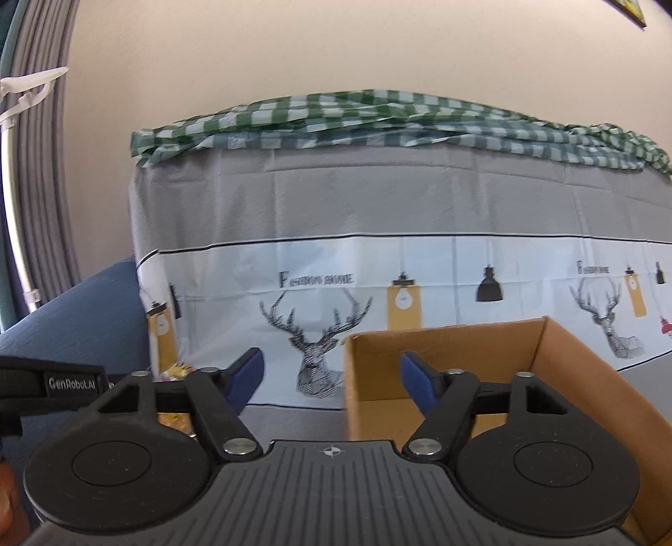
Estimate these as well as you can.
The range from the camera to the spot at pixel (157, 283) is 45.8 cm.
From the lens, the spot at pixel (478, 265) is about 54.1 cm away.
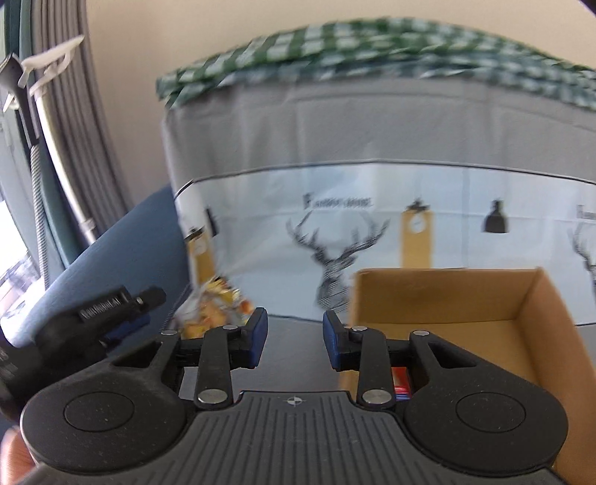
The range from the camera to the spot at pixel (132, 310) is 20.1 cm.
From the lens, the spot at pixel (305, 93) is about 46.1 cm away.
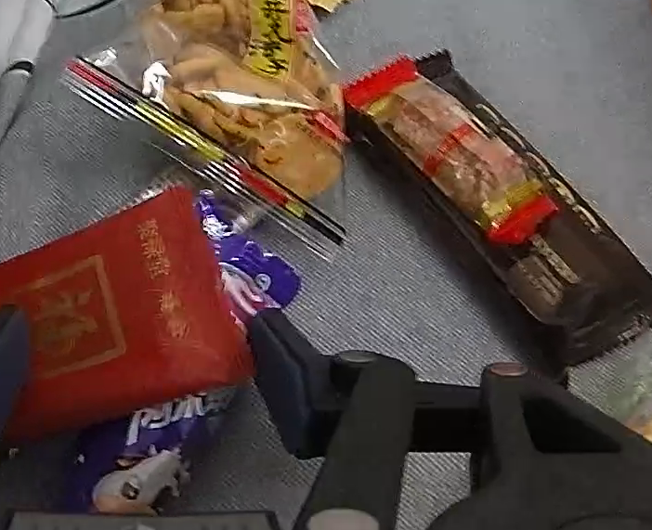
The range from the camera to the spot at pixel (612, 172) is 23.4 cm.
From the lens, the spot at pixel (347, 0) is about 27.2 cm away.
